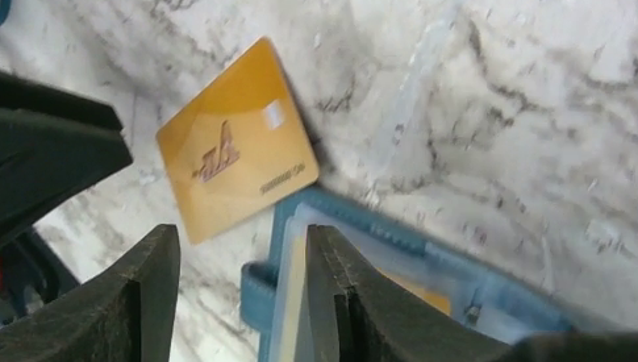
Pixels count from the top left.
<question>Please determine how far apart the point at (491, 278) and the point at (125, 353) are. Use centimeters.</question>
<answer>11.0 centimeters.</answer>
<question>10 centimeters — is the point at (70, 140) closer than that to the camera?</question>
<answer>No.</answer>
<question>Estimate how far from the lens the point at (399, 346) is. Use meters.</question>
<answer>0.071 meters.</answer>
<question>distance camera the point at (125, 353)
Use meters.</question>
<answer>0.090 meters.</answer>
